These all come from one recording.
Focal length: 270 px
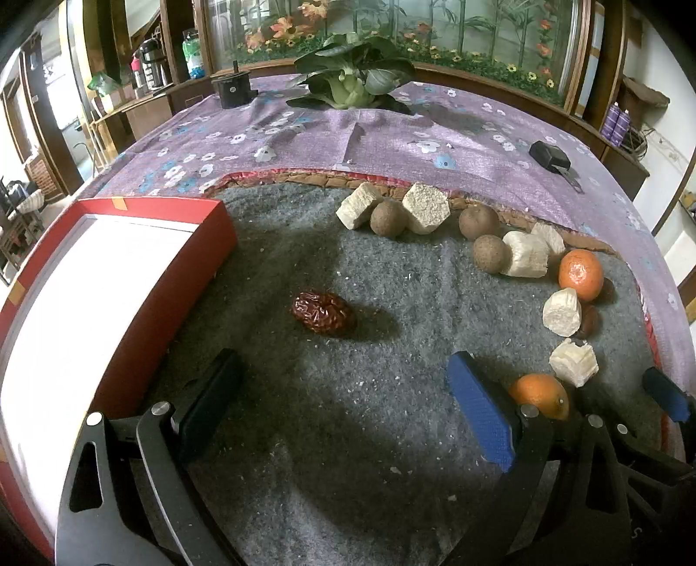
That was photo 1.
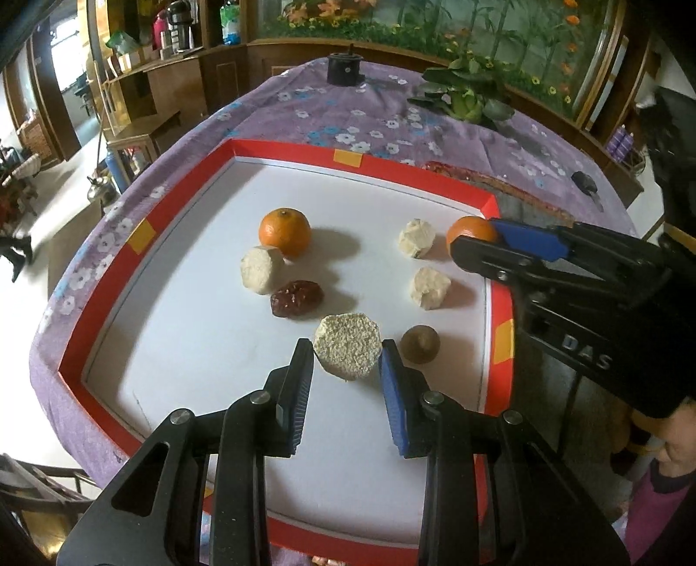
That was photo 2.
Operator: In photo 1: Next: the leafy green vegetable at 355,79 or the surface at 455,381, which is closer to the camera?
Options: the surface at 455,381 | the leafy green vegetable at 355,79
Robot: the surface at 455,381
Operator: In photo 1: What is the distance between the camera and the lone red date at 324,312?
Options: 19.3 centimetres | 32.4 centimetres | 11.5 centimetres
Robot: 11.5 centimetres
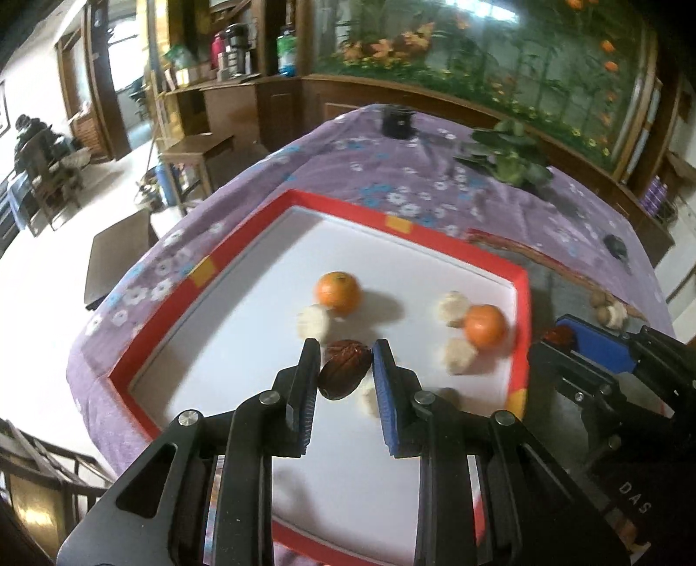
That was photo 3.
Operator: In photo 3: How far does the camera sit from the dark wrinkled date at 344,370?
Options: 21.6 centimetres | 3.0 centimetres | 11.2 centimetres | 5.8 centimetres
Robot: 11.2 centimetres
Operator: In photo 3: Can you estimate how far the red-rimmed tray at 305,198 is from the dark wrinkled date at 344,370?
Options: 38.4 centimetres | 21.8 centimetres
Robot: 21.8 centimetres
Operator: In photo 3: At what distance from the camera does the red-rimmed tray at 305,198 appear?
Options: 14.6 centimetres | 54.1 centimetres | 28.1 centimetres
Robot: 28.1 centimetres
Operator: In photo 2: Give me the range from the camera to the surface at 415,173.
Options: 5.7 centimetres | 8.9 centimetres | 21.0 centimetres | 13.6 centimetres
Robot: 21.0 centimetres
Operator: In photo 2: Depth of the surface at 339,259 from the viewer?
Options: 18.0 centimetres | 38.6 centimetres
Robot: 18.0 centimetres
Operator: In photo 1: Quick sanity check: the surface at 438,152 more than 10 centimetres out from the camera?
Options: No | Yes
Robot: Yes
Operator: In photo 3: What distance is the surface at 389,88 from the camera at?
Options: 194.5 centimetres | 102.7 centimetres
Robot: 102.7 centimetres
